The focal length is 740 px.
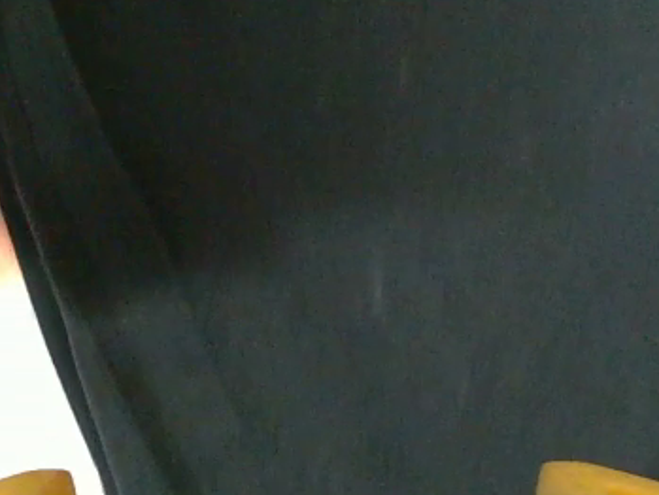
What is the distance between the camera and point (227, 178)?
18.5 centimetres

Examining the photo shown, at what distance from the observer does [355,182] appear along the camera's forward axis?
19.2 centimetres

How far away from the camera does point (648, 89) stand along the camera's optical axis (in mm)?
208

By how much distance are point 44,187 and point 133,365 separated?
0.160 ft

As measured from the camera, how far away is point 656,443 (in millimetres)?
208

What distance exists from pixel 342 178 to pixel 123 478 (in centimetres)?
9.3

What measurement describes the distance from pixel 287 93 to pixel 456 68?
0.151 ft

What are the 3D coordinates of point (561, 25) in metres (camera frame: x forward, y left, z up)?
(0.203, -0.064, 0.061)

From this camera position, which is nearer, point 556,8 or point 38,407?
point 38,407

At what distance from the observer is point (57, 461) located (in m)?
0.177

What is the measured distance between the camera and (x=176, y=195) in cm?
18.3

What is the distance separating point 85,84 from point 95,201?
1.15 inches

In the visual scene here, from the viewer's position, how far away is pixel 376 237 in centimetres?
19.3

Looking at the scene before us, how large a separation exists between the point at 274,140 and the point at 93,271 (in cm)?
5.6

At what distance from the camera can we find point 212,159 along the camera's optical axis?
7.27 inches

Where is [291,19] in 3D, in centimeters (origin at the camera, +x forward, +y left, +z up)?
(18.8, 1.0, 5.9)

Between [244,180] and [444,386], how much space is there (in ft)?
0.247

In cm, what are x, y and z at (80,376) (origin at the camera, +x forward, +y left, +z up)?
(17.8, 6.1, -3.2)

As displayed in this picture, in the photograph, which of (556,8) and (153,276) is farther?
(556,8)

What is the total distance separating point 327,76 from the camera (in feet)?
0.624

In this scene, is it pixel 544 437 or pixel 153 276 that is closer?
pixel 153 276
